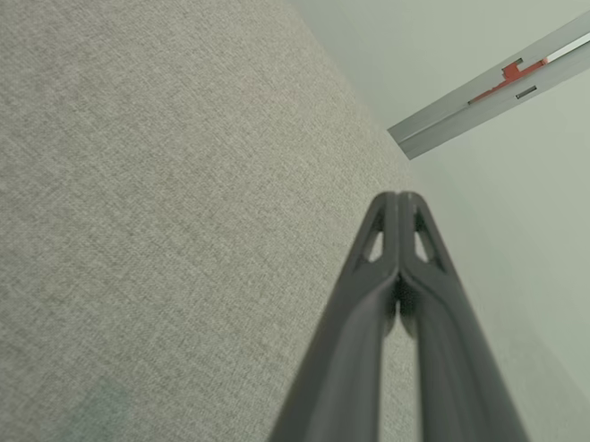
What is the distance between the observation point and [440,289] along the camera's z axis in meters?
0.071

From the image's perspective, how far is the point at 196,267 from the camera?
20.8 centimetres

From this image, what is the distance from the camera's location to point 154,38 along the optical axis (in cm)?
24.6

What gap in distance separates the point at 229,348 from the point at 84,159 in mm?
99

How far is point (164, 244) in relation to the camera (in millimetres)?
201

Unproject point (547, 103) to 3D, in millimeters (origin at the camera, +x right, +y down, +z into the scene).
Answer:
(413, -193, 644)

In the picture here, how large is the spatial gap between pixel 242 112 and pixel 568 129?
63.1cm

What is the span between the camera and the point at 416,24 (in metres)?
0.639

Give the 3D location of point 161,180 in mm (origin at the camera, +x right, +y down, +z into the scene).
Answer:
(-59, -19, 213)

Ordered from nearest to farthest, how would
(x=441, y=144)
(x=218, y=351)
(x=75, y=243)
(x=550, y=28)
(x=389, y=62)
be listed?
(x=75, y=243)
(x=218, y=351)
(x=550, y=28)
(x=389, y=62)
(x=441, y=144)

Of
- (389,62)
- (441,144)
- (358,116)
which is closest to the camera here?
(358,116)

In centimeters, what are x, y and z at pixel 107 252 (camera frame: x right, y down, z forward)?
(-7.0, 1.2, 18.6)

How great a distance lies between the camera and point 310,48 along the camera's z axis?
0.382 metres

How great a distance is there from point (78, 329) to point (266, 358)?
0.081 meters

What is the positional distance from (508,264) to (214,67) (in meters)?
0.795

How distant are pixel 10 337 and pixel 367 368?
13.6cm

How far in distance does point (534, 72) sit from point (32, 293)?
702 millimetres

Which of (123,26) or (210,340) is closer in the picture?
(210,340)

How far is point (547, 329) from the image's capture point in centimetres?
94.2

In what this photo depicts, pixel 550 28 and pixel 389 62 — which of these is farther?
pixel 389 62

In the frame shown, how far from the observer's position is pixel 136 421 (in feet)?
0.564

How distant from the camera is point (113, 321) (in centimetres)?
17.8
